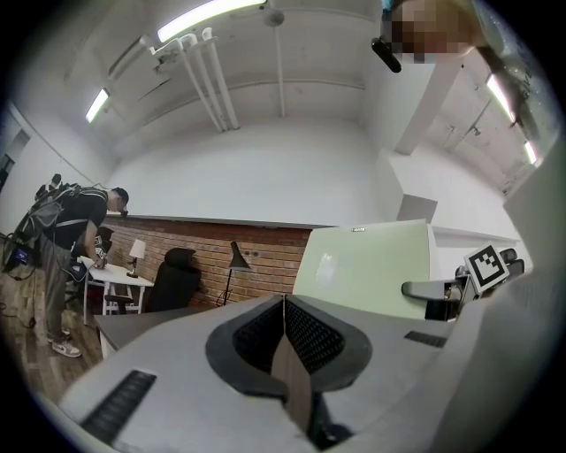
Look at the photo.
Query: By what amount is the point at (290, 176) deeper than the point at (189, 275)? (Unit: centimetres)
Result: 27.0 centimetres
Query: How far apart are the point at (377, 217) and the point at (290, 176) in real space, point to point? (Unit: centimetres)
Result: 81.1 centimetres
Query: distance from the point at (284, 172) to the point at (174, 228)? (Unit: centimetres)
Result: 127.3 centimetres
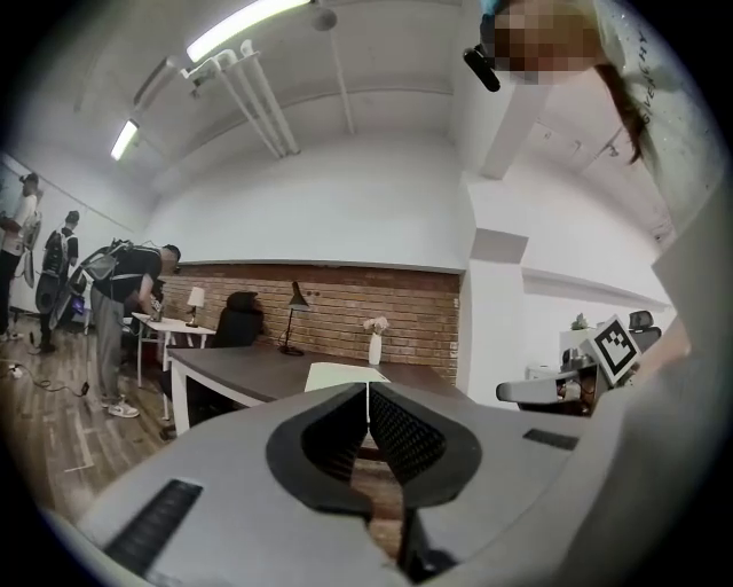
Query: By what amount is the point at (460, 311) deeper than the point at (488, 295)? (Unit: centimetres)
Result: 16.4 centimetres
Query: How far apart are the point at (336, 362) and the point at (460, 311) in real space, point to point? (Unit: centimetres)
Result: 92.4 centimetres
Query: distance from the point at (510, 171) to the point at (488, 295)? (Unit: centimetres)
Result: 112.4 centimetres
